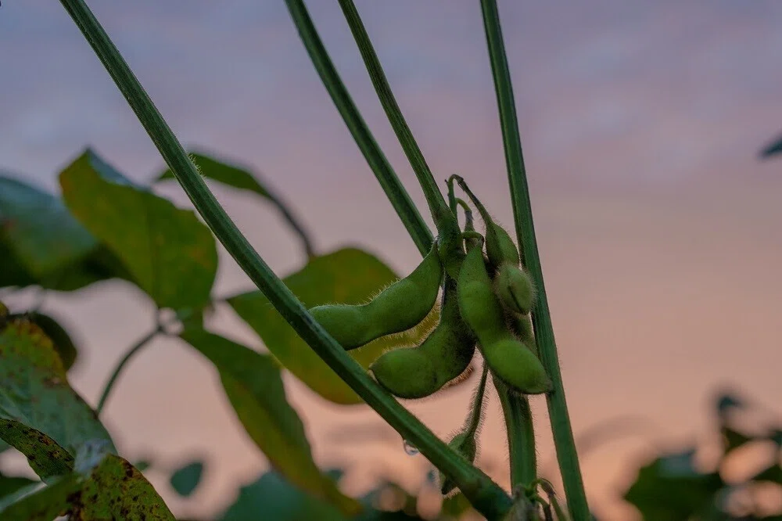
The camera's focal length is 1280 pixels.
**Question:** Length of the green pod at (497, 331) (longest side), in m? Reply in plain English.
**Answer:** The true length of the green pod at (497, 331), not its pixel size, is 0.044 meters.

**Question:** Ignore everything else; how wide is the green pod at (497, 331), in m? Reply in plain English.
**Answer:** The span of the green pod at (497, 331) from edge to edge is 0.010 meters.

